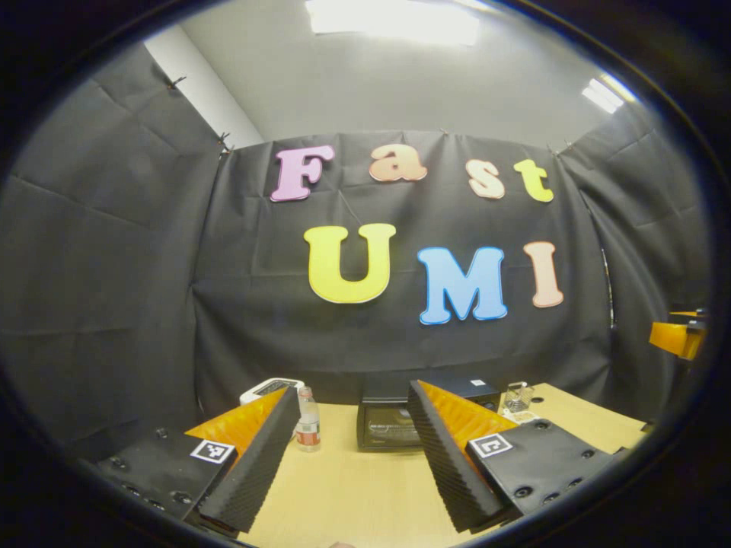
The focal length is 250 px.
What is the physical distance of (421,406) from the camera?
0.114 m

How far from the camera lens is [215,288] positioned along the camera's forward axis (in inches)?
34.96

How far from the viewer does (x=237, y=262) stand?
92.3 cm

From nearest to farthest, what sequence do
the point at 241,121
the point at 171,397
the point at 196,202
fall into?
1. the point at 171,397
2. the point at 196,202
3. the point at 241,121

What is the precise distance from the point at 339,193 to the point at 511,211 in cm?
79.4

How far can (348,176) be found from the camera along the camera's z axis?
1.050 m

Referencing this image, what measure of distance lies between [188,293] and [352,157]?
3.435 feet

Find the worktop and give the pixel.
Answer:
(345, 495)

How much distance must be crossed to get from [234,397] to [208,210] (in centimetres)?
101.6

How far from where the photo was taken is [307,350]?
0.841 meters

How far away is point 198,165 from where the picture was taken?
914mm

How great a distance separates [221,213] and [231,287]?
0.429m

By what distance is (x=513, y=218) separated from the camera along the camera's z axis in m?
0.941

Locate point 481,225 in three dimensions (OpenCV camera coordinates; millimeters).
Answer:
(495, -232, 934)

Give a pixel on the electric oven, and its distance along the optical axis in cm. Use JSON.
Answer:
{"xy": [391, 425], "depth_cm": 48.4}

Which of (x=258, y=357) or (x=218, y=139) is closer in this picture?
(x=258, y=357)

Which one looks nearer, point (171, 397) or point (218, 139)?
point (171, 397)

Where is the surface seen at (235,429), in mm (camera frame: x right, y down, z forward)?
(-59, 83, 79)

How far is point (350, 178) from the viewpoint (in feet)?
3.428
